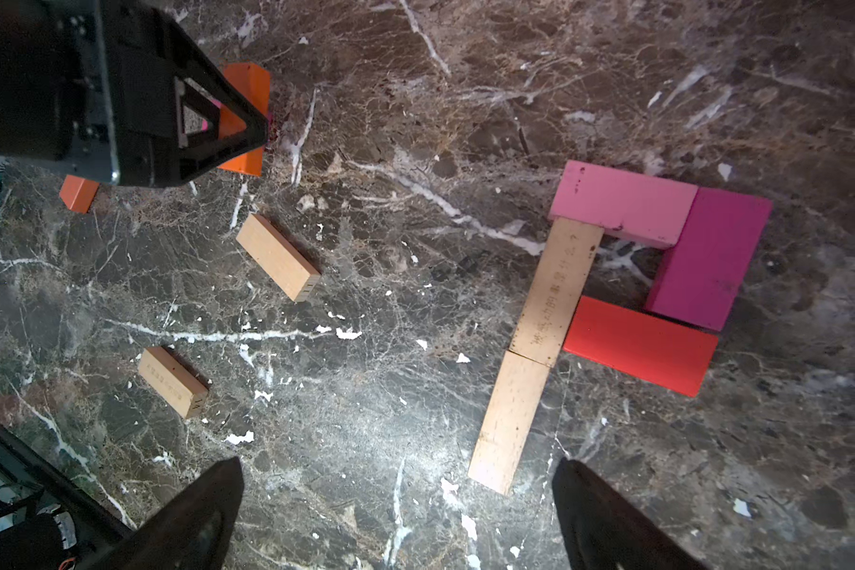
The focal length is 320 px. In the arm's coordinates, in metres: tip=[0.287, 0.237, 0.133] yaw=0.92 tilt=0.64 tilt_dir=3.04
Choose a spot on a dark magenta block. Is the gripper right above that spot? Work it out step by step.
Dark magenta block: at (710, 257)
Going straight down, the gripper lands at: (464, 389)
Offset right in the picture ~ 0.120 m
Offset up in the picture ~ 0.071 m
Picture right, in the arm's axes = (cos(yaw), sin(yaw)) = (cos(0.92), sin(0.92)) = (0.606, 0.796)
Picture up, in the arm's axes = (-sin(yaw), cos(yaw)) = (-0.796, 0.606)
Move = offset right * picture right + offset up * picture up = 0.120 * (0.606, 0.796) + 0.071 * (-0.796, 0.606) = (0.016, 0.139) m
Target = tip + move = (0.287, 0.237) + (0.016, 0.139) = (0.303, 0.376) m
Length of the move = sqrt(0.016**2 + 0.139**2) = 0.140 m
Lined up (within 0.02 m)? 0.140 >= 0.02, so no
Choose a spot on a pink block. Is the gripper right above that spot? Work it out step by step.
Pink block: at (622, 203)
Going straight down, the gripper lands at: (464, 389)
Offset right in the picture ~ 0.085 m
Offset up in the picture ~ 0.099 m
Picture right, in the arm's axes = (cos(yaw), sin(yaw)) = (cos(0.92), sin(0.92)) = (0.606, 0.796)
Picture up, in the arm's axes = (-sin(yaw), cos(yaw)) = (-0.796, 0.606)
Move = offset right * picture right + offset up * picture up = 0.085 * (0.606, 0.796) + 0.099 * (-0.796, 0.606) = (-0.027, 0.128) m
Target = tip + move = (0.287, 0.237) + (-0.027, 0.128) = (0.260, 0.365) m
Length of the move = sqrt((-0.027)**2 + 0.128**2) = 0.131 m
Lined up (within 0.02 m)? 0.131 >= 0.02, so no
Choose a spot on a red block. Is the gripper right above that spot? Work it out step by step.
Red block: at (639, 345)
Going straight down, the gripper lands at: (464, 389)
Offset right in the picture ~ 0.091 m
Offset up in the picture ~ 0.031 m
Picture right, in the arm's axes = (cos(yaw), sin(yaw)) = (cos(0.92), sin(0.92)) = (0.606, 0.796)
Picture up, in the arm's axes = (-sin(yaw), cos(yaw)) = (-0.796, 0.606)
Move = offset right * picture right + offset up * picture up = 0.091 * (0.606, 0.796) + 0.031 * (-0.796, 0.606) = (0.030, 0.091) m
Target = tip + move = (0.287, 0.237) + (0.030, 0.091) = (0.317, 0.328) m
Length of the move = sqrt(0.030**2 + 0.091**2) = 0.096 m
Lined up (within 0.02 m)? 0.096 >= 0.02, so no
